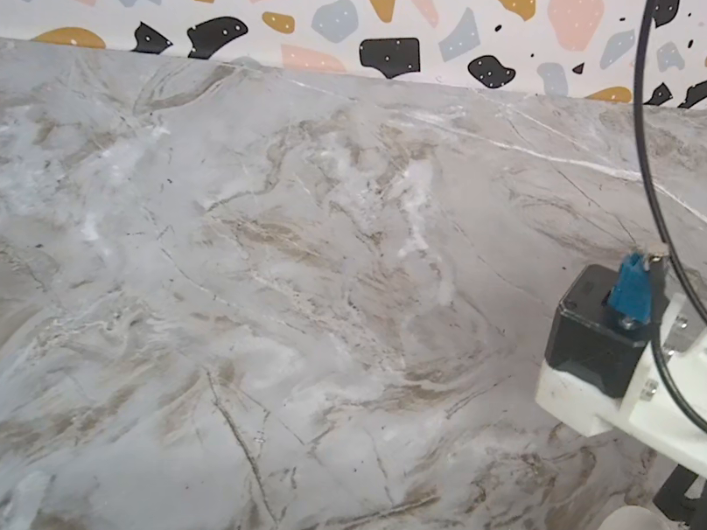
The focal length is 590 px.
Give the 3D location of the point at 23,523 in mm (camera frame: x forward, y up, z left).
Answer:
(269, -107, 142)

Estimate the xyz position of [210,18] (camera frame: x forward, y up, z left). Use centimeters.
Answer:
(54.6, 18.2, 11.0)

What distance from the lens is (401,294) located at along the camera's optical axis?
382 millimetres

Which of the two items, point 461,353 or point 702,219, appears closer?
point 461,353

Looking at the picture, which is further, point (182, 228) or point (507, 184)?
point (507, 184)

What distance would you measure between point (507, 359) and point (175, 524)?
0.204 m

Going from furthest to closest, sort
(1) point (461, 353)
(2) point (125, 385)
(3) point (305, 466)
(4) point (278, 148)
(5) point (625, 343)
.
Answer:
(4) point (278, 148) → (1) point (461, 353) → (2) point (125, 385) → (3) point (305, 466) → (5) point (625, 343)

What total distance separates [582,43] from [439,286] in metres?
0.336

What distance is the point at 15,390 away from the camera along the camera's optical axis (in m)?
0.313

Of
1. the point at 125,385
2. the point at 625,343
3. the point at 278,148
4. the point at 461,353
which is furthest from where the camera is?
the point at 278,148

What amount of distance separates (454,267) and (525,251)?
0.061m

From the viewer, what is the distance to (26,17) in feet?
1.755

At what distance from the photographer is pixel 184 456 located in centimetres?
29.5

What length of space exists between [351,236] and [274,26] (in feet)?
0.748

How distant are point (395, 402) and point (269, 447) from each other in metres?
0.072

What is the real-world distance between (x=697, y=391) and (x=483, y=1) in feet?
1.523

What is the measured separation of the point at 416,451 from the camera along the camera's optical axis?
0.306 metres

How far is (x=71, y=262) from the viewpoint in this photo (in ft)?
1.221

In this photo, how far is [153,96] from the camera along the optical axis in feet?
1.604

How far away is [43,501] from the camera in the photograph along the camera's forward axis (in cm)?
27.6

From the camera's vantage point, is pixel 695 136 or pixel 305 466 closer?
pixel 305 466

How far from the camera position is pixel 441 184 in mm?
465

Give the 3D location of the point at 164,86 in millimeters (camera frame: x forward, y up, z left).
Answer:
(500, 120, 136)
